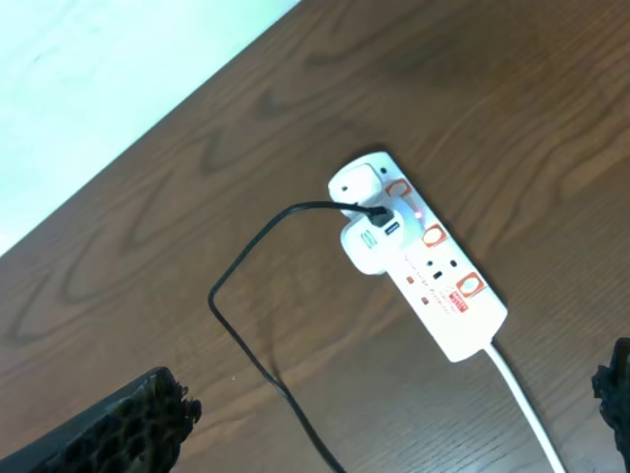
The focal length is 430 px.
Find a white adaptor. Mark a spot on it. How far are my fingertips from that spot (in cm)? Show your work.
Where the fingertips would meet: at (377, 390), depth: about 9.5 cm
White adaptor: at (406, 247), depth: about 36.1 cm
Forward = object depth - fingertip depth = 36.1 - 9.5 = 26.6 cm
Right of the fingertips: about 2.4 cm
Down from the fingertips: about -2.4 cm
Distance = sqrt(forward^2 + right^2 + down^2) = sqrt(26.6^2 + 2.4^2 + (-2.4)^2) = 26.8 cm
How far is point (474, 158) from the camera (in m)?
0.407
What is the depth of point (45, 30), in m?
0.357
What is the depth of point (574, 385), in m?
0.359
